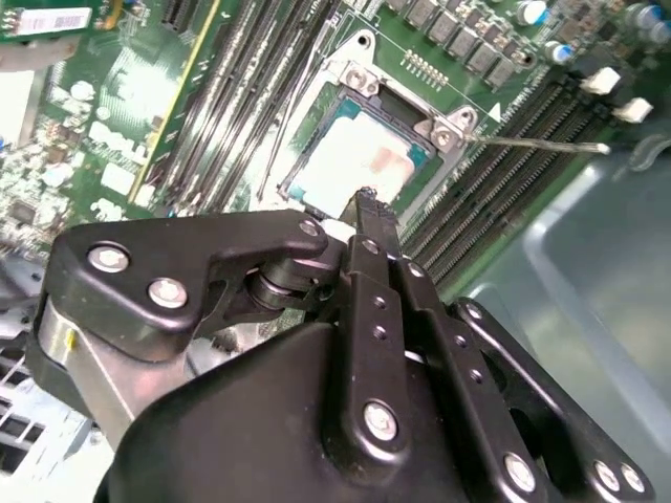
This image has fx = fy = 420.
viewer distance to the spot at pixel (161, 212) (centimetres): 19
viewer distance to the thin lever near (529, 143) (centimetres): 14
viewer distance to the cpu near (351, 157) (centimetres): 19
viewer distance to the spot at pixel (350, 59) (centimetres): 17
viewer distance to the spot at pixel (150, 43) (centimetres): 17
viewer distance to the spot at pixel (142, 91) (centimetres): 18
